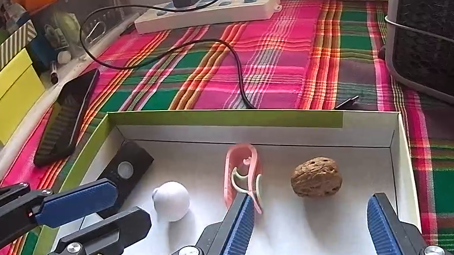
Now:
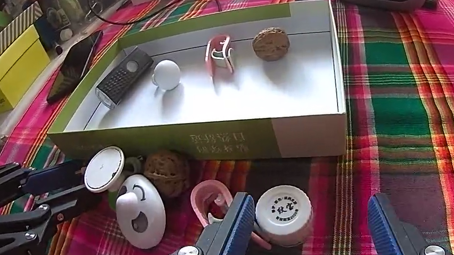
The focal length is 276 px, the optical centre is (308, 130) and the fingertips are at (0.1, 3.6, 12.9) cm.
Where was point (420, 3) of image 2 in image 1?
out of view
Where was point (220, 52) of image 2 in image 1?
[245, 179]
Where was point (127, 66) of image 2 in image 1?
[119, 170]
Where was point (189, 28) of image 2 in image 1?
[202, 120]
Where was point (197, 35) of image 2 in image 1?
[213, 130]
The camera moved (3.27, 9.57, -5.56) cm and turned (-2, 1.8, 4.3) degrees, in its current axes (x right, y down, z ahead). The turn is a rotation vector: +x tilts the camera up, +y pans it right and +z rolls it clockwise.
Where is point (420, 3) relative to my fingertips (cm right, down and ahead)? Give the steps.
Match in image 1: out of view, so can't triangulate
Estimated depth ≈ 25.6 cm
Right of the camera ≈ 12.0 cm
Down from the camera ≈ -13.6 cm
Offset = (right, down, depth) - fingertips = (12.0, -13.6, 25.6) - (0.1, 3.6, 12.9) = (11.9, -17.2, 12.7) cm
Between the fingers? no
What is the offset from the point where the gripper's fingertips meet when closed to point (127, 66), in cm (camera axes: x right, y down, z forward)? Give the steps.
Match in image 1: (119, 170)
Lens distortion: too large to triangulate
Estimated depth ≈ 22.0 cm
Right of the camera ≈ -17.5 cm
Down from the camera ≈ -6.2 cm
Offset = (right, down, depth) - fingertips = (-17.5, -6.2, 22.0) - (0.1, 3.6, 12.9) = (-17.6, -9.8, 9.1) cm
Between the fingers? no
